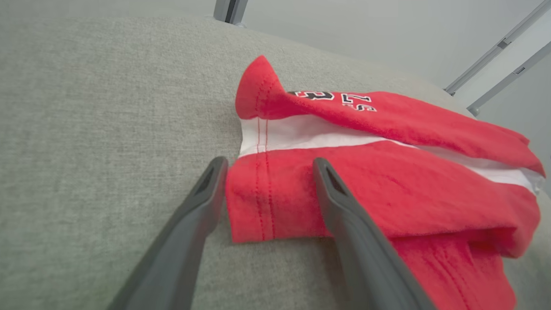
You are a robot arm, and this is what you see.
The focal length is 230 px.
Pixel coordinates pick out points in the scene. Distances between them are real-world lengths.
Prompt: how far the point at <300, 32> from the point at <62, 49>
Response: approx 58.9 cm

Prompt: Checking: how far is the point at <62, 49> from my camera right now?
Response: That's 13.9 cm.

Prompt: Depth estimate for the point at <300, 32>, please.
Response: I'd estimate 61.9 cm.

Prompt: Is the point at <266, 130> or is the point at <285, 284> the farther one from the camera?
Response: The farther one is the point at <266, 130>.

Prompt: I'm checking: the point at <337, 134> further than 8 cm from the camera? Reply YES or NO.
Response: YES

